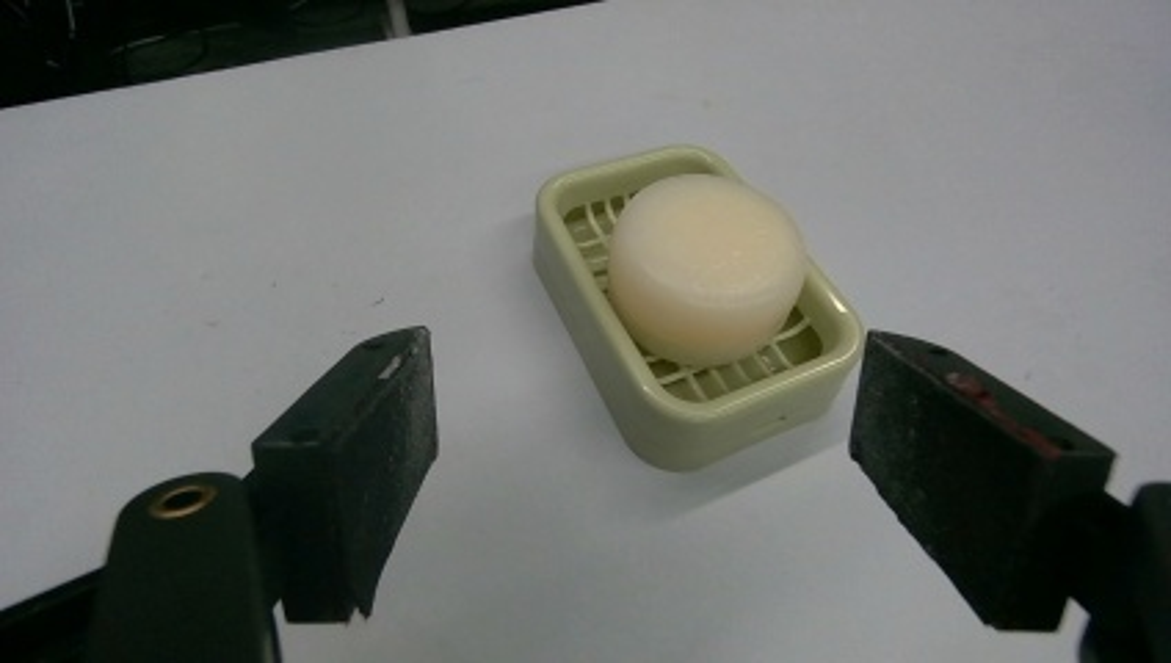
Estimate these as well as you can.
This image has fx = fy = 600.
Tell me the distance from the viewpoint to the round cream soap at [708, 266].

The round cream soap at [708, 266] sits about 0.190 meters away.

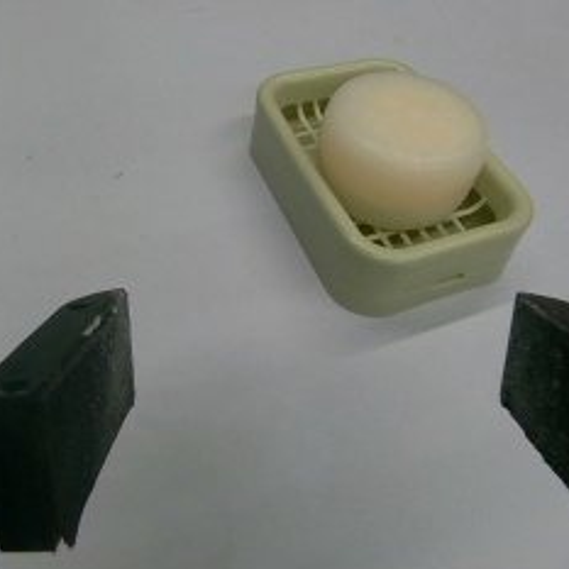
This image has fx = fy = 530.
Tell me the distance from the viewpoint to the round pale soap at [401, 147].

The round pale soap at [401, 147] sits about 0.196 meters away.

